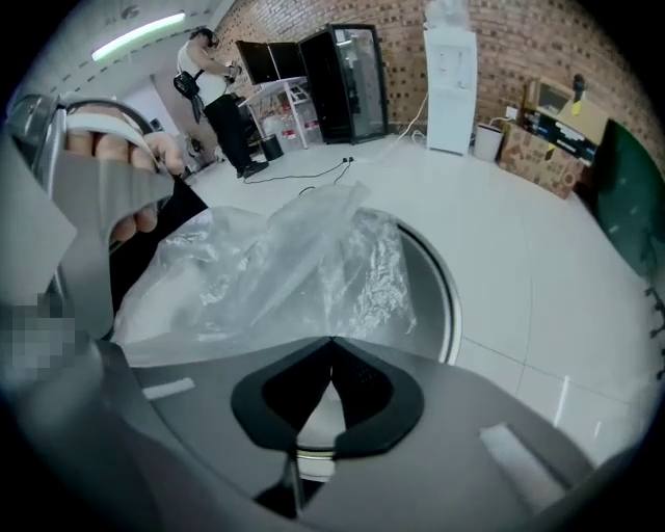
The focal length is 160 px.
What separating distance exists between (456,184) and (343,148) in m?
0.993

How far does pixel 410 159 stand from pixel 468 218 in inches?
23.98

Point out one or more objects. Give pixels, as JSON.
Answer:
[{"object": "trash bag", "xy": [280, 264]}]

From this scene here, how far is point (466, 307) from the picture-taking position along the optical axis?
335 mm

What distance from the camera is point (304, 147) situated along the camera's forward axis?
4.800 ft

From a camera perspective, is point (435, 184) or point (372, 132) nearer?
point (435, 184)

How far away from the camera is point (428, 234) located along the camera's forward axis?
49.5 cm

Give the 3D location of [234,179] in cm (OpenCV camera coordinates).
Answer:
(-112.6, -93.4, 150.4)

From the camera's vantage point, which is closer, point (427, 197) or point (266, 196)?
point (427, 197)

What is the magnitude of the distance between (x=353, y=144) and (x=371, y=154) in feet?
1.169

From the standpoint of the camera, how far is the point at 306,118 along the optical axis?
1362 millimetres

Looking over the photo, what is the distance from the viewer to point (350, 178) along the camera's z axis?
831 millimetres

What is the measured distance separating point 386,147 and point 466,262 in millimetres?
1118

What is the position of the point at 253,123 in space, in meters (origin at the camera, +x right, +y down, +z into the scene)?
(-1.173, -2.029, 1.712)

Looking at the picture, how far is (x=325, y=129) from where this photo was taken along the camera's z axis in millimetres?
1276

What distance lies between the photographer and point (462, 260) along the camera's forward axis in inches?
16.10

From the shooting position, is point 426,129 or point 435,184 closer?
point 435,184

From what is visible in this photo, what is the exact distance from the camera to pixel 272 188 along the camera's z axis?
3.287 ft
